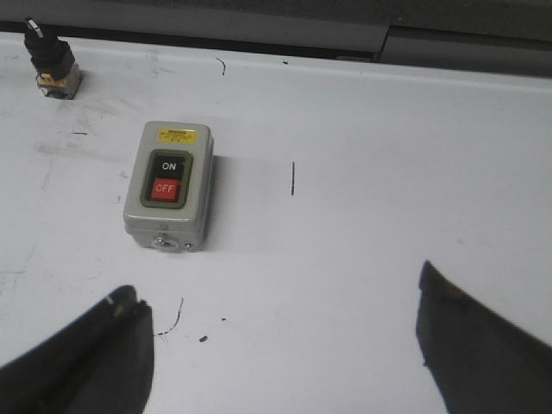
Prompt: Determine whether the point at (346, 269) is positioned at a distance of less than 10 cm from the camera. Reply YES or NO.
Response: NO.

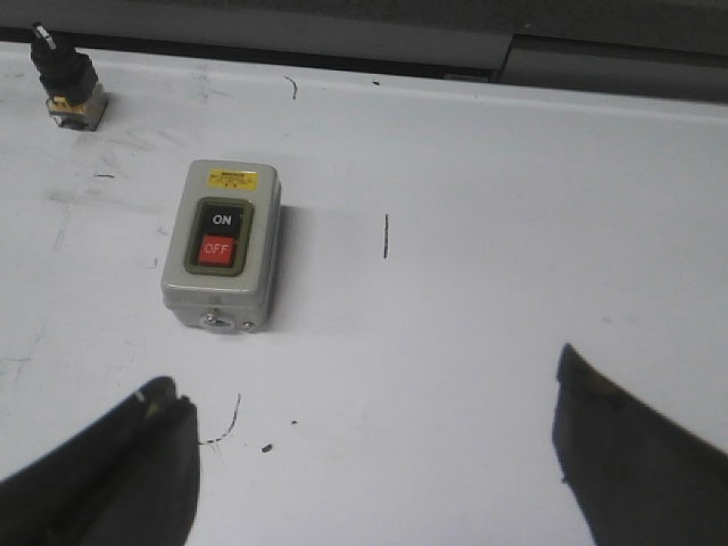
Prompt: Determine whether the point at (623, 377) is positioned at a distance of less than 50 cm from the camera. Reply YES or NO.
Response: YES.

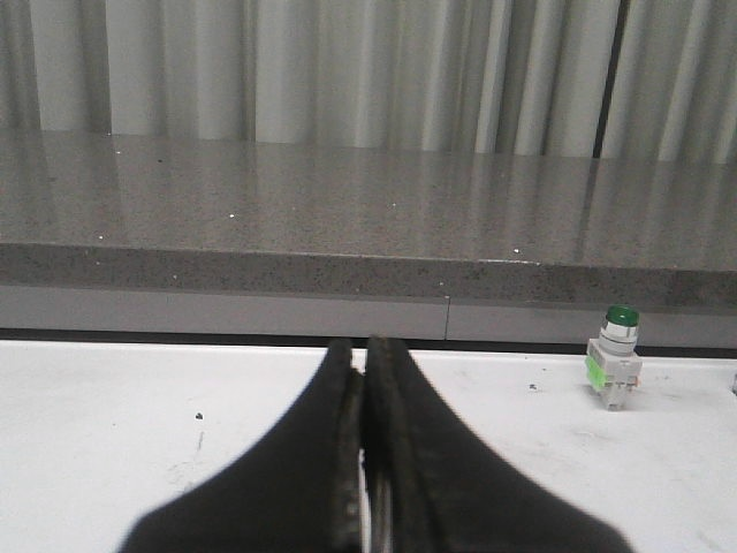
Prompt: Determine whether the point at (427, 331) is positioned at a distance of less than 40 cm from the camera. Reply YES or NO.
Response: NO.

